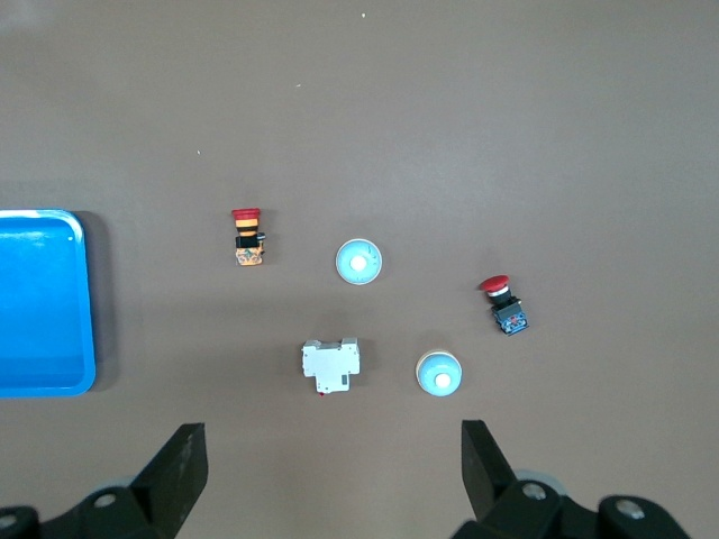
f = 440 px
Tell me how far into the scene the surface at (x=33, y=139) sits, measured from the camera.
60.6 centimeters.
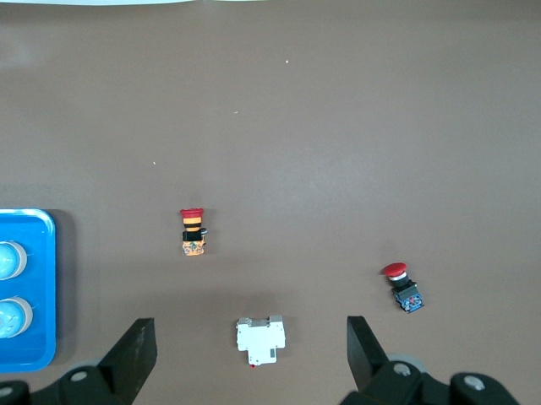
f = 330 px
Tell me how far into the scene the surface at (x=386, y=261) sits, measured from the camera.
57.0 centimeters.
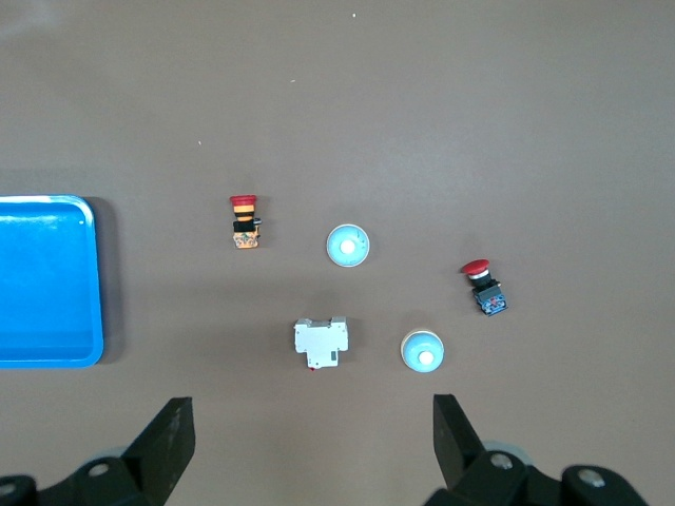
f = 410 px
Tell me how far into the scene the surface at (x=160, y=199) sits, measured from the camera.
62.3 centimeters.
